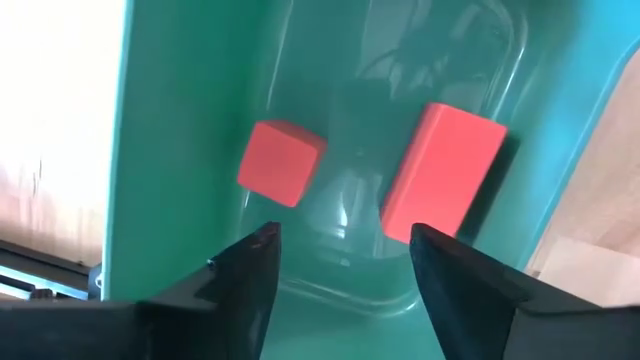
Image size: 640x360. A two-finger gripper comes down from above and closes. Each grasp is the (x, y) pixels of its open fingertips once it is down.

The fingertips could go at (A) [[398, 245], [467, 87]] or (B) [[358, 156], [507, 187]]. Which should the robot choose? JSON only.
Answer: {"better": "A", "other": "blocked"}

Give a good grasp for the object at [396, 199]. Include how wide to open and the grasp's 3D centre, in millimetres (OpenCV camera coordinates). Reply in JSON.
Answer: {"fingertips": [[372, 229], [492, 102]], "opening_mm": 82, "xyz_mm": [51, -6, 155]}

